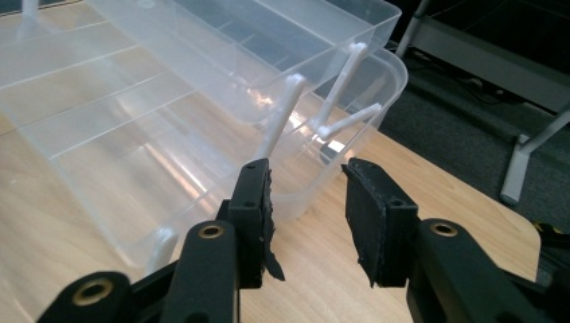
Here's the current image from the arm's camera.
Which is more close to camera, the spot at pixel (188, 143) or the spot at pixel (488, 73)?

The spot at pixel (188, 143)

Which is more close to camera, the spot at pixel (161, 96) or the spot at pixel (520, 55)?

The spot at pixel (161, 96)

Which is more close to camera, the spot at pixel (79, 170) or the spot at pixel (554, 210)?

The spot at pixel (79, 170)

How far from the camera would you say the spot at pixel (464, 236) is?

6.5 centimetres

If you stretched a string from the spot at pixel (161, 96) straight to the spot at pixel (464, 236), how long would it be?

39.4 centimetres

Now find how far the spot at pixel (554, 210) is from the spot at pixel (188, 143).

156.1 centimetres

